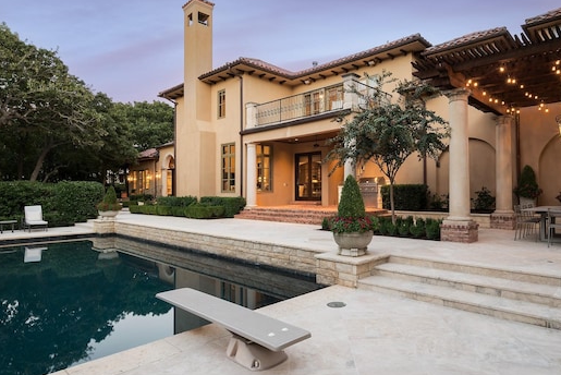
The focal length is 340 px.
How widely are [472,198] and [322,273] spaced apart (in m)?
7.97

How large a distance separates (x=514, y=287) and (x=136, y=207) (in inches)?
729

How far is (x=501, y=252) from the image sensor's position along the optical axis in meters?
6.11

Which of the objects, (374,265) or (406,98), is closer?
(374,265)

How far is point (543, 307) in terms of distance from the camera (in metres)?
3.93

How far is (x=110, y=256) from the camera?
1034 cm

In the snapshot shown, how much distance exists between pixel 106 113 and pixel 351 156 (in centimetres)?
1889

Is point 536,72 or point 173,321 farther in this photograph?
point 536,72

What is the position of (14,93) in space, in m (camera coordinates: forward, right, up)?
(15.30, -11.13, 3.97)

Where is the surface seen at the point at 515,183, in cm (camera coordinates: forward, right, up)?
(1047, 750, 12)

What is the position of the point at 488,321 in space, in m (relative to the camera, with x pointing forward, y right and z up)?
(3.89, 2.45, -1.57)

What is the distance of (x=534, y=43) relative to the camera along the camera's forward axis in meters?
6.29

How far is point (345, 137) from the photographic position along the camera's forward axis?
8872 mm

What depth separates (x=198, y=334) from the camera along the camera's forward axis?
388cm

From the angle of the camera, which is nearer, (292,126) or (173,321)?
(173,321)

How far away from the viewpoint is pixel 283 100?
16.5 meters

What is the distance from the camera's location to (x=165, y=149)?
2496 cm

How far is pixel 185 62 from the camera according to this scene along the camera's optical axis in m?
18.0

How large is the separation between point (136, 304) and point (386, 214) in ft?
28.0

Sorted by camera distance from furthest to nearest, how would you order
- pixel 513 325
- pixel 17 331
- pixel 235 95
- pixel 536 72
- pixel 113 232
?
pixel 235 95, pixel 113 232, pixel 536 72, pixel 17 331, pixel 513 325

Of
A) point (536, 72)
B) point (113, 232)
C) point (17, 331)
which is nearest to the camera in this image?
point (17, 331)

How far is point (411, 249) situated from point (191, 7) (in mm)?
16434

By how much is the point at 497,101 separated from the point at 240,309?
956cm
